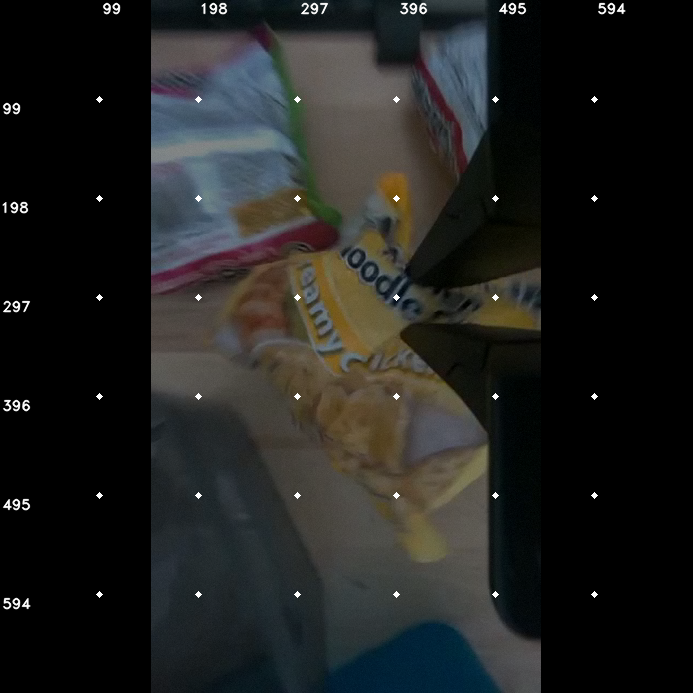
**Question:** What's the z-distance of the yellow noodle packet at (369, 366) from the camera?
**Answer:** 10.7 centimetres

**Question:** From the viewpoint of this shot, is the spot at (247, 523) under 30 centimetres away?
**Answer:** Yes

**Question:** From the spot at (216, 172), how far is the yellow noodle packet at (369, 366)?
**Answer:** 11.1 centimetres

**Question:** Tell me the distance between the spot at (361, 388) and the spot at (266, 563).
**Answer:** 11.6 centimetres

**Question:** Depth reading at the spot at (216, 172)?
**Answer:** 15.0 centimetres

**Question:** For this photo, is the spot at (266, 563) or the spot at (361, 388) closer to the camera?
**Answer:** The spot at (361, 388)

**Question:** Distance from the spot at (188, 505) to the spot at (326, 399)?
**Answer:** 11.0 centimetres

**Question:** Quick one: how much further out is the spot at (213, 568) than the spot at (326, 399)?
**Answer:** 5.3 centimetres

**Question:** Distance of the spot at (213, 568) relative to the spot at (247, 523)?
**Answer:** 2.6 centimetres

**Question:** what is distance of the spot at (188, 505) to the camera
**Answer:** 17.1 centimetres

